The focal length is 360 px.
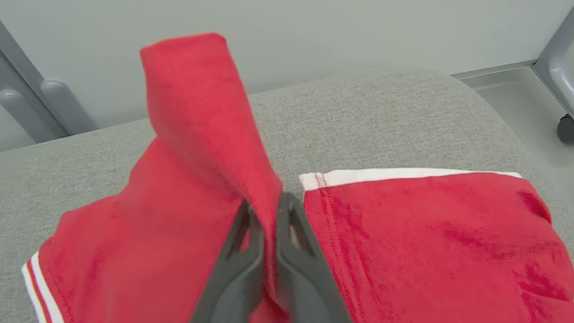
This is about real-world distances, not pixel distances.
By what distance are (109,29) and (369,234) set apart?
1.581ft

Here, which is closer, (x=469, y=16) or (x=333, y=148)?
(x=333, y=148)

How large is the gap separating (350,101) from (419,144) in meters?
0.077

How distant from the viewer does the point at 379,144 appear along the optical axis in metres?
0.317

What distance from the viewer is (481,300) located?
220 mm

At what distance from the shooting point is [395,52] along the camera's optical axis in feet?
2.345

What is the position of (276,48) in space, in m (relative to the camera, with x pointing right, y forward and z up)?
(-0.020, 0.623, 0.194)

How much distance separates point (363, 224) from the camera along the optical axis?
0.230 metres

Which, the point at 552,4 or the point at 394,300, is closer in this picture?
the point at 394,300

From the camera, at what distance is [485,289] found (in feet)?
0.738

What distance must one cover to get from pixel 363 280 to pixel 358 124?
0.162 metres

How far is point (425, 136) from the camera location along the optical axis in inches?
12.82

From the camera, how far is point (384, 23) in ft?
2.123

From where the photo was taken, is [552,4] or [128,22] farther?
[552,4]

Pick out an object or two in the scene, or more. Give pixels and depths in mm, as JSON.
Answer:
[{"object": "garment", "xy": [445, 294], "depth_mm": 216}]

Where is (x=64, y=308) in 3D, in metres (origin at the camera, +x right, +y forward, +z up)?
(-0.144, 0.216, -0.095)

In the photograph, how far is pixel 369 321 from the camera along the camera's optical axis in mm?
198

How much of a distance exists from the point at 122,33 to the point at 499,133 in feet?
1.635
